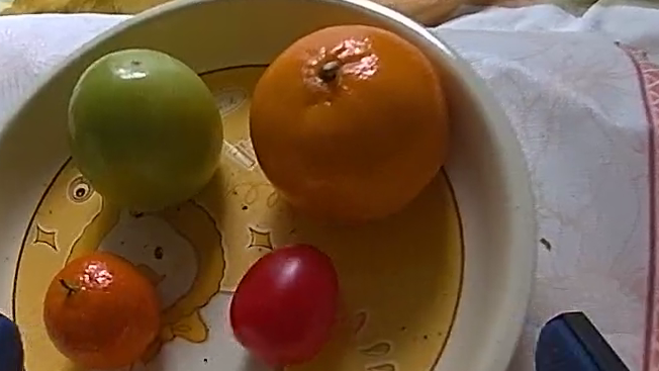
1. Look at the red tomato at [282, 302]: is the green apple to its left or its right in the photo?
left
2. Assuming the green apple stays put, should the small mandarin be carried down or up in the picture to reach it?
up
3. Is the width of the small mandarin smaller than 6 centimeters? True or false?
true
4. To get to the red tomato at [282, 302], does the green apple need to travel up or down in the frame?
down
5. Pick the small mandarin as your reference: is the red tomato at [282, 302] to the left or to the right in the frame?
right
